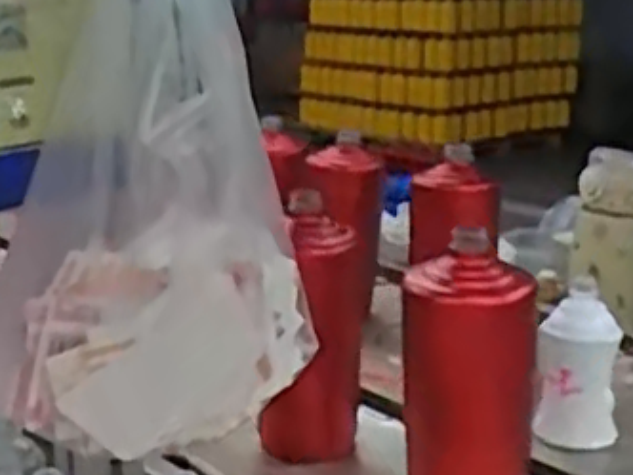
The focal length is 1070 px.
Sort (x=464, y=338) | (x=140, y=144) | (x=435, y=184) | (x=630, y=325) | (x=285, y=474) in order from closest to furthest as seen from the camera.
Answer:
(x=140, y=144) → (x=464, y=338) → (x=285, y=474) → (x=435, y=184) → (x=630, y=325)

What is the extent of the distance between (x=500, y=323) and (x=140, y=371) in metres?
0.25

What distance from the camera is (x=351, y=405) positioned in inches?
32.80

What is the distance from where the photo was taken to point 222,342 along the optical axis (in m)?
0.56

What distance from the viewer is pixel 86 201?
526 millimetres

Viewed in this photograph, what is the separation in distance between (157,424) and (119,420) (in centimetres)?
2.1

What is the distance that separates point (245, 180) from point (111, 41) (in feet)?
0.32

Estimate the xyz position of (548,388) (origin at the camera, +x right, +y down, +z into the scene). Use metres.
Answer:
(0.171, 0.111, 0.813)

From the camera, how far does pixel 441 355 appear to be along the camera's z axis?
67.9cm

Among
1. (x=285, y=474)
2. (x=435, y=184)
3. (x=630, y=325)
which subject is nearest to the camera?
(x=285, y=474)

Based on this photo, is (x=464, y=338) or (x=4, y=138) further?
(x=464, y=338)

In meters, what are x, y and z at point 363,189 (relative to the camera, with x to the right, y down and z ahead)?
(0.048, -0.050, 1.119)

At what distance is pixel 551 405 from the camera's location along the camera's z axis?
2.666 ft

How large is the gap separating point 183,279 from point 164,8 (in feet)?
0.45

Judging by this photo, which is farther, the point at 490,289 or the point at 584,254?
the point at 584,254

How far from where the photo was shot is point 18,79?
0.51m

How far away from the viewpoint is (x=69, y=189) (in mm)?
520

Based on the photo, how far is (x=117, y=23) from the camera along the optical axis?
52.1cm

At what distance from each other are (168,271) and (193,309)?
0.03 metres

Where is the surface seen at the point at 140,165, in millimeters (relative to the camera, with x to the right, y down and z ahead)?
(-87, -36, 524)

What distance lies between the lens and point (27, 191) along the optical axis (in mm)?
509

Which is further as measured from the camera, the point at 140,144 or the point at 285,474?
the point at 285,474

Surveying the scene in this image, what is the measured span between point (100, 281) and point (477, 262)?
25.7 centimetres
